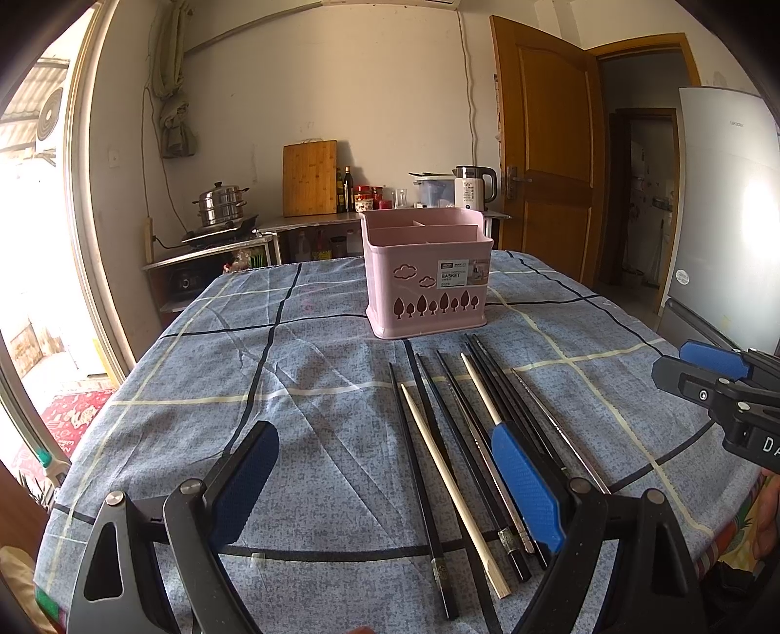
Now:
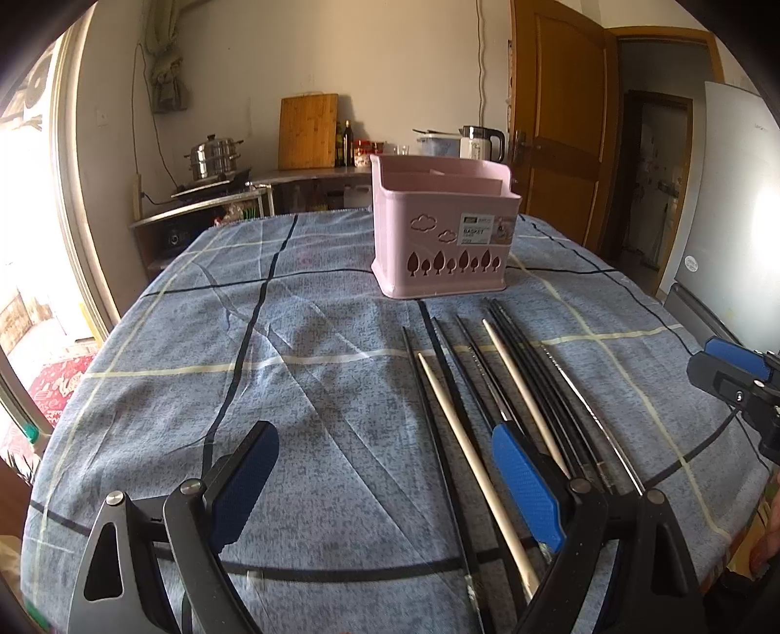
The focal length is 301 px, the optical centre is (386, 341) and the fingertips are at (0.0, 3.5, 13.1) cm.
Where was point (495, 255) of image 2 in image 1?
[473, 295]
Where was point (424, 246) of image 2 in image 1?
[408, 292]
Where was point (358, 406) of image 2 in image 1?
[348, 427]
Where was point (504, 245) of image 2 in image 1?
[480, 285]
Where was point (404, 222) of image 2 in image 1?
[388, 272]
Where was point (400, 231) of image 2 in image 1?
[385, 280]
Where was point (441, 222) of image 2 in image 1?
[420, 269]
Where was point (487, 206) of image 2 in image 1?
[462, 251]
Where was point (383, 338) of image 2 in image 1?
[371, 373]
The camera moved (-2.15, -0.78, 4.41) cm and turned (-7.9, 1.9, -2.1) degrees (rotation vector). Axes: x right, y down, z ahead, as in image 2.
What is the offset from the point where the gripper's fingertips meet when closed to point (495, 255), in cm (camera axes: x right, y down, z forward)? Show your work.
Match in image 1: (473, 295)
Lens distortion: too large to triangulate
Depth ≈ 30.6 cm
Right of the camera ≈ 11.9 cm
Down from the camera ≈ -9.4 cm
Offset = (right, down, depth) − fingertips = (11.9, -9.4, 30.6) − (0.0, 3.5, 13.1) = (11.9, -12.9, 17.5) cm
Between the fingers? no
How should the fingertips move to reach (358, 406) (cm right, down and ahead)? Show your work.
Match in image 1: (348, 427)
Lens distortion: too large to triangulate
Depth ≈ 19.4 cm
Right of the camera = (x − centre x) × depth ÷ focal length = (358 − 386) × 19.4 ÷ 301 = -1.8 cm
Down from the camera = (y − centre y) × depth ÷ focal length = (406 − 341) × 19.4 ÷ 301 = 4.2 cm
Offset = (right, down, depth) − fingertips = (-1.8, 4.2, 19.4) − (0.0, 3.5, 13.1) = (-1.8, 0.7, 6.3) cm
Between the fingers? no
